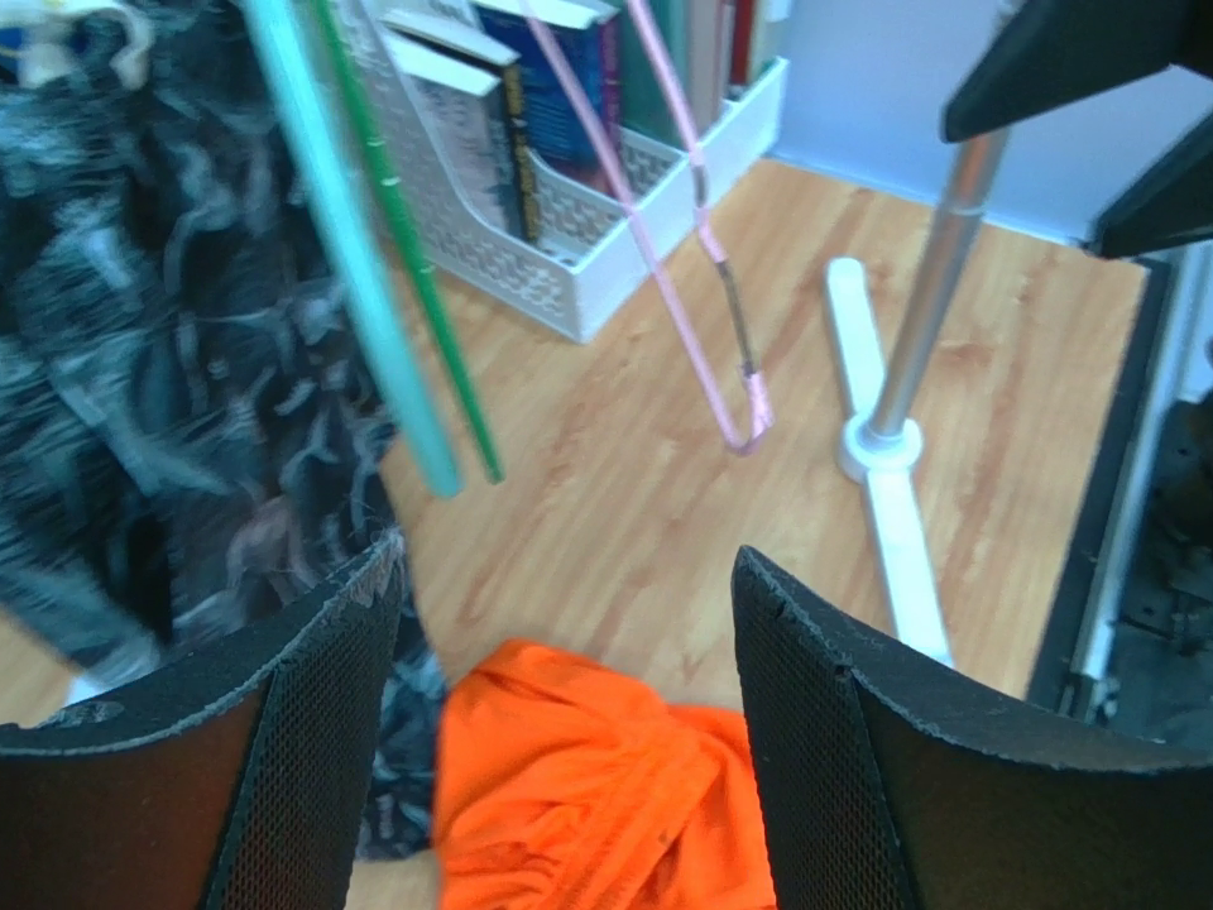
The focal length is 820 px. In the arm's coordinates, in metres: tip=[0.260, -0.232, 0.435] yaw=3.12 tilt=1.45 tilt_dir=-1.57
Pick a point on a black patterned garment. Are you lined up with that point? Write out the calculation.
Black patterned garment: pixel (66, 288)
Where the gripper would land if it went straight down: (643, 856)
Gap right in the picture ≈ -0.183 m
Gap up in the picture ≈ 0.138 m
Picture right, in the arm's axes = (cos(yaw), sin(yaw)) = (cos(3.12), sin(3.12)) = (-1.000, 0.022)
Picture up, in the arm's axes = (-sin(yaw), cos(yaw)) = (-0.022, -1.000)
Move = gap right × picture right + gap up × picture up = -0.183 × (-1.000, 0.022) + 0.138 × (-0.022, -1.000) = (0.180, -0.142) m
New position = tip + move = (0.260, -0.232) + (0.180, -0.142) = (0.440, -0.374) m
Distance to move = √(0.180² + (-0.142)²) = 0.229 m
Lined up (within 0.02 m)? 0.229 ≥ 0.02, so no
